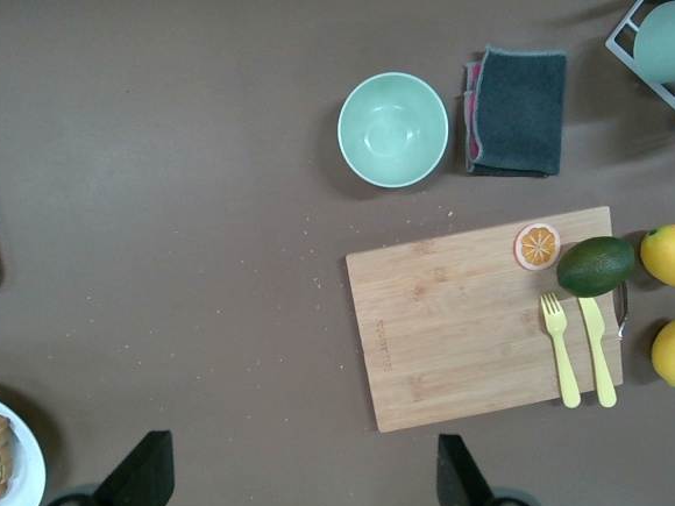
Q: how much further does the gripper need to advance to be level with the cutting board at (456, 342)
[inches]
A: 15.6 inches
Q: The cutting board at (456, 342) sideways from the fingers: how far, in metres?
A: Right by 0.162 metres
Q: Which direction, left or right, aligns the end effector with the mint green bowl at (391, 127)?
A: Right
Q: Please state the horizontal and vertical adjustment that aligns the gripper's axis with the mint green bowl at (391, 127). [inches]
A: Right by 2.9 inches, then up by 7.7 inches
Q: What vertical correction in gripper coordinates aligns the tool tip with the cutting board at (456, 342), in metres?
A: Down by 0.064 metres
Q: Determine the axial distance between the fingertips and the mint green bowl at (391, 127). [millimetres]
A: 379 millimetres
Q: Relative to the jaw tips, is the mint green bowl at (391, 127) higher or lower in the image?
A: Higher
